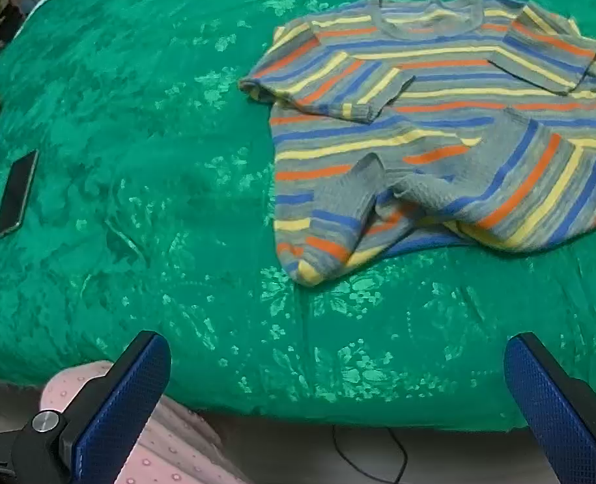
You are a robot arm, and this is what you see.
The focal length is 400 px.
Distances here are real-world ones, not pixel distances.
What's the length of the vector from the spot at (415, 344) to the spot at (370, 257)? -> The distance of the spot at (415, 344) from the spot at (370, 257) is about 0.072 m.
the spot at (370, 257) further from lens than the spot at (53, 183) -> no
Tell me whether the spot at (464, 334) is closer to the camera than the spot at (277, 165). -> yes
